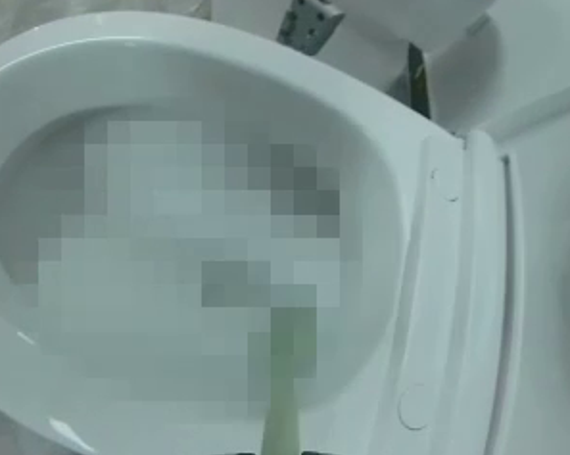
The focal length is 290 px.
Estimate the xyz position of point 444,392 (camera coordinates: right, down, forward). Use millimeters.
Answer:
(116, 111, 168)

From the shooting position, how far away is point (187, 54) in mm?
238

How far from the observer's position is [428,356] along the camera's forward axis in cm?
18.1

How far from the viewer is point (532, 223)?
206mm

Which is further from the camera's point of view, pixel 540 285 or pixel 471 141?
pixel 471 141

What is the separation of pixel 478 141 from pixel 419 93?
2.951ft

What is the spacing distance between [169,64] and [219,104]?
5.8 cm

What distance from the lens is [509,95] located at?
2.050 ft

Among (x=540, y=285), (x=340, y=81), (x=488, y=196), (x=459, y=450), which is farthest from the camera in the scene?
(x=340, y=81)

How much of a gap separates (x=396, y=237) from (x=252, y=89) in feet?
0.59

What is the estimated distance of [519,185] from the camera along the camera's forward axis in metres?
0.23

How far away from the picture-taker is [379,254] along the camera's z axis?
0.25m

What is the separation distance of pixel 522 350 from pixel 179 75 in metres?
0.36

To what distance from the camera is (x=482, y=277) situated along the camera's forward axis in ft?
0.67

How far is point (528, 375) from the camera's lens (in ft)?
0.48

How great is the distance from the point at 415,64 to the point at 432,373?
1271 millimetres

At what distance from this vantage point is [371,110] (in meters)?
0.27

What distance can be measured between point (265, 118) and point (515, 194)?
24.0cm

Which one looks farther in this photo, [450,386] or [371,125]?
[371,125]

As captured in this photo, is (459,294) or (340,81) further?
(340,81)

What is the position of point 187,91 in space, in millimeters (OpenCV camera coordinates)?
(-89, -131, 270)

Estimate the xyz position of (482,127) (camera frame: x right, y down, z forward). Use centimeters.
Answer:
(20.7, -11.7, 28.5)

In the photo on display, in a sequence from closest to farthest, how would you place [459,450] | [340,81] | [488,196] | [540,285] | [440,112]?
[459,450] → [540,285] → [488,196] → [340,81] → [440,112]
